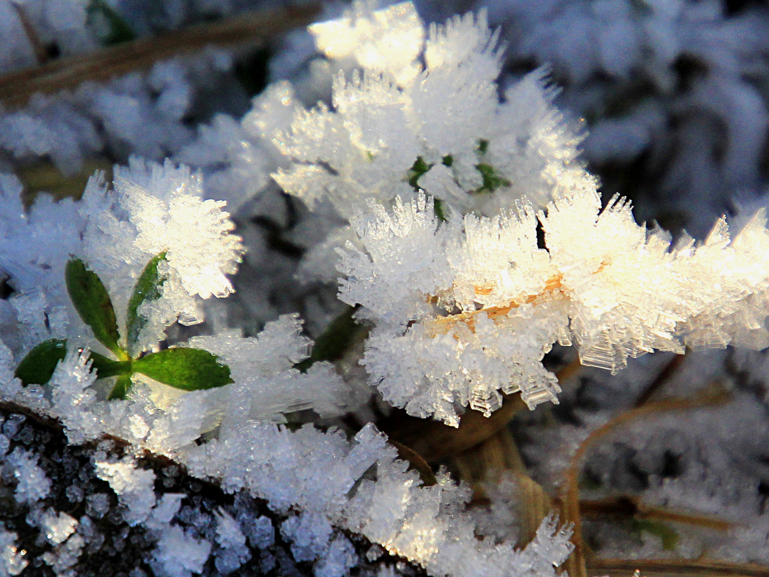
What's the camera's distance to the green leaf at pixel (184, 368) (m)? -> About 0.090 metres from the camera.
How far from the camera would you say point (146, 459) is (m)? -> That's 0.085 metres.
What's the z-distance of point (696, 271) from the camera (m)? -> The camera is 0.090 metres from point (696, 271).
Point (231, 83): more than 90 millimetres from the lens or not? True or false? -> True
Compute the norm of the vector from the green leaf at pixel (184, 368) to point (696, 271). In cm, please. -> My estimate is 5.3 centimetres.
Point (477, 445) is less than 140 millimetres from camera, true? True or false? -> True
